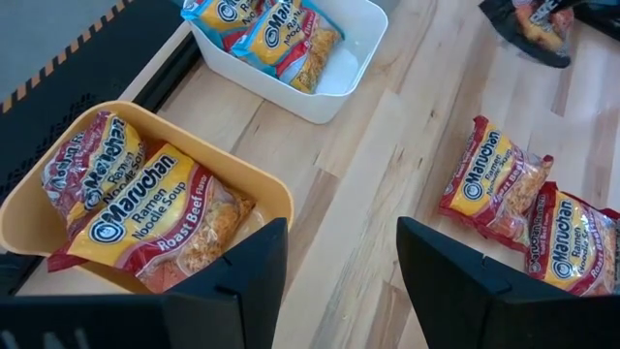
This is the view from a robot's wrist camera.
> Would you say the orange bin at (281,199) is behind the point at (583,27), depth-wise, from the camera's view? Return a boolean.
false
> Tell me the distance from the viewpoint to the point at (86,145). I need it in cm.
I'd say 25.3 centimeters.
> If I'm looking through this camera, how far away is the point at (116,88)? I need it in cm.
35.8 centimeters, roughly.
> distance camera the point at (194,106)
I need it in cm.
Close to 37.1 centimeters.
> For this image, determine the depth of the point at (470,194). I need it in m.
Close to 0.365 meters.
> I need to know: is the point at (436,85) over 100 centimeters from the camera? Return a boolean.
false
